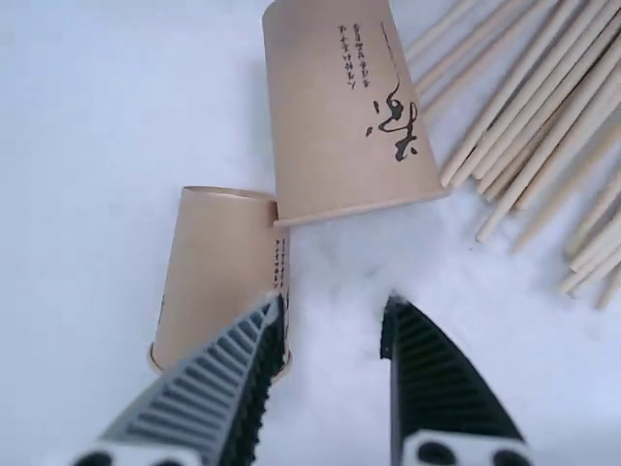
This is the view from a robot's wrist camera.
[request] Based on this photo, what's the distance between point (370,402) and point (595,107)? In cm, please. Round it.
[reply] approx 18 centimetres
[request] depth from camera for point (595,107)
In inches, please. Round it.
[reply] Roughly 7 inches from the viewpoint.
